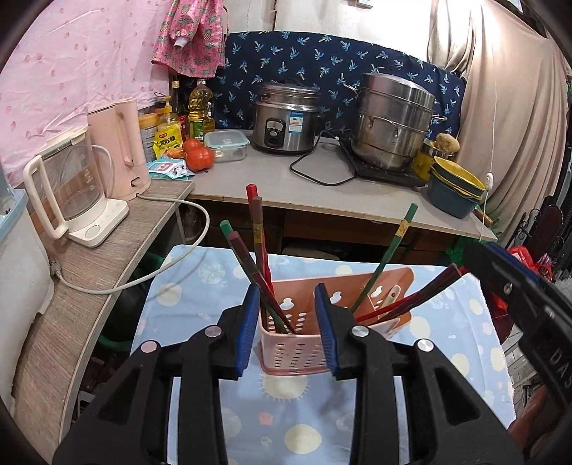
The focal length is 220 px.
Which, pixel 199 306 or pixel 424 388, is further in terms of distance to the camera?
pixel 199 306

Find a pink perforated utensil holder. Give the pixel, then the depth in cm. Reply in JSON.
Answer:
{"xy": [304, 343], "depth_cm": 18.7}

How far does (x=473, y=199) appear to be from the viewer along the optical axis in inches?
20.67

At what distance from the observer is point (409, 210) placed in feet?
0.687

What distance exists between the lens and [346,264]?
43.5 centimetres

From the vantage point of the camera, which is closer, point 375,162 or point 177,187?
point 177,187

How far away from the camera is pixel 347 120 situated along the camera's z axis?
953 millimetres

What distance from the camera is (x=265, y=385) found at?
0.246 metres

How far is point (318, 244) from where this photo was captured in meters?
1.054

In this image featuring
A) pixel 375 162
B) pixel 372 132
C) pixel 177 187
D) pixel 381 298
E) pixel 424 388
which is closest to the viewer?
pixel 424 388

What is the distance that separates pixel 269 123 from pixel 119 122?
0.496 meters

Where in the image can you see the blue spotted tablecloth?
[286,422]

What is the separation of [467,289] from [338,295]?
0.416 meters

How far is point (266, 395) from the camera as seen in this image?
0.236 meters

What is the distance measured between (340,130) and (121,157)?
3.148ft

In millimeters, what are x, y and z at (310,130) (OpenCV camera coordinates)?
(87, -374, 746)

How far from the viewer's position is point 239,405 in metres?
0.219

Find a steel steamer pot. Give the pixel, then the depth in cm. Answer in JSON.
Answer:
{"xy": [390, 125], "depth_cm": 57.5}

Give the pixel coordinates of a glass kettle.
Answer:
[68, 190]

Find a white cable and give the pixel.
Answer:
(143, 278)

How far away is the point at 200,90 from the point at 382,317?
0.879 m

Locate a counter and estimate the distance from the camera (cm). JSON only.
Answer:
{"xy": [321, 189], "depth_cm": 61.1}

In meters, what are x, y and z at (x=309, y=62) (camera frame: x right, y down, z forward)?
(0.102, -0.746, 0.751)
